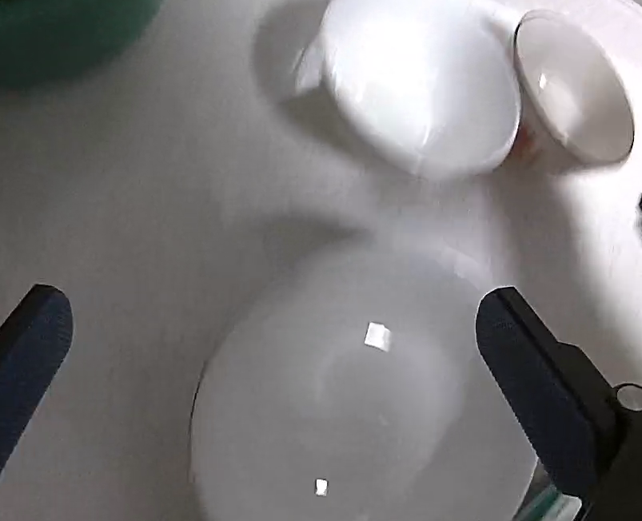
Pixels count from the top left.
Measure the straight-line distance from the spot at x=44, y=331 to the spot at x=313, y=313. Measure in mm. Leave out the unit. 163
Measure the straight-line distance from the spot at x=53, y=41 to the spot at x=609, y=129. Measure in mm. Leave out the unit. 354
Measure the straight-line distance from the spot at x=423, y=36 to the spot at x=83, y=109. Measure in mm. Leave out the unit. 200
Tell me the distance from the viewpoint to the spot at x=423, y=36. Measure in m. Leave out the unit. 0.27
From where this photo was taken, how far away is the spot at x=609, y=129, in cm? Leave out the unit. 31
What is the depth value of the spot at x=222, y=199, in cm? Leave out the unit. 24
